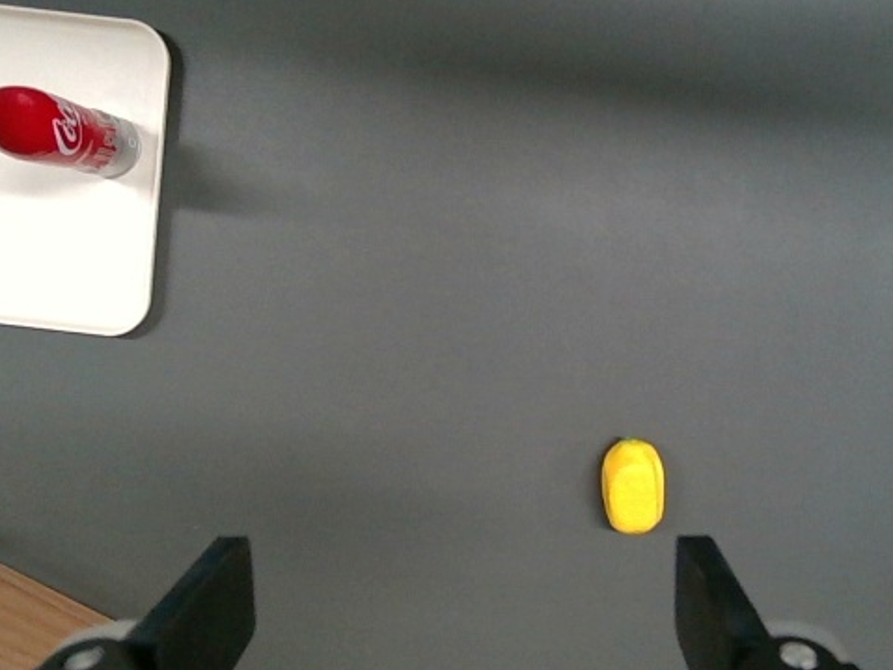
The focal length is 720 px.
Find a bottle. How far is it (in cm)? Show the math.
Position in the image: (34, 125)
Edge pixels: (16, 157), (38, 90)
Size in the image = √((38 − 16)² + (157 − 90)²) = 71 px
True size ≈ 4.9 cm
Depth = focal length × true size / size in the image = 720 × 4.9 / 71 = 49.7 cm
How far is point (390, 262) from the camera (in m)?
0.62
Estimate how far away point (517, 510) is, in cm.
63.6
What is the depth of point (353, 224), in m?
0.62
